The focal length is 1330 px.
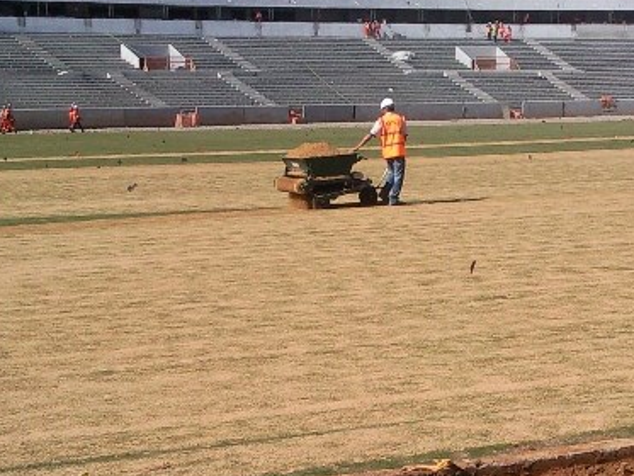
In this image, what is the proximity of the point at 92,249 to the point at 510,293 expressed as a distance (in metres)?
5.92

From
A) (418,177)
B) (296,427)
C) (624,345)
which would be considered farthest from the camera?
(418,177)

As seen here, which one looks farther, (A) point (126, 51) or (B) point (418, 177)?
(A) point (126, 51)

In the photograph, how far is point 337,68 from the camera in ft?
213

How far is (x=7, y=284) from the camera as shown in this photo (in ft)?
45.9

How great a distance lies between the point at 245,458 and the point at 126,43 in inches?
2345

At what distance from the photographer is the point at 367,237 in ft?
56.8

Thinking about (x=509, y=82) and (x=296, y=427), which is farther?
(x=509, y=82)

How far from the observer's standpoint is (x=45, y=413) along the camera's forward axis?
8783 millimetres

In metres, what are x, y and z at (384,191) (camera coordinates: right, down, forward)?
(1.10, -0.75, 21.51)

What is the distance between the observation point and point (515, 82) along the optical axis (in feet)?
215

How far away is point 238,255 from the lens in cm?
1591

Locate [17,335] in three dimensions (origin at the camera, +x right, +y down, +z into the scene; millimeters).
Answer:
(-2476, 821, 11345)

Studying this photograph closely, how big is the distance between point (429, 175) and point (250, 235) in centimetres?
1021

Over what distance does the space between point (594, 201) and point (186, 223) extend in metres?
6.58

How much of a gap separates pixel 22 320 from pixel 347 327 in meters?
2.91

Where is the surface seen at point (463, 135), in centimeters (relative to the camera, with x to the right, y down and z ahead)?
(481, -339, 4384)

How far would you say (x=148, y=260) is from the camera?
50.9 feet

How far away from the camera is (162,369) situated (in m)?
9.97

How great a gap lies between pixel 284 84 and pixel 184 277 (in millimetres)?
47991

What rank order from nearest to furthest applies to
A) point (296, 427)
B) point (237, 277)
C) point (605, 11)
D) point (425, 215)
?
point (296, 427)
point (237, 277)
point (425, 215)
point (605, 11)

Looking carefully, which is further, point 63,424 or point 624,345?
point 624,345

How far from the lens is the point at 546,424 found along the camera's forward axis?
26.9 ft
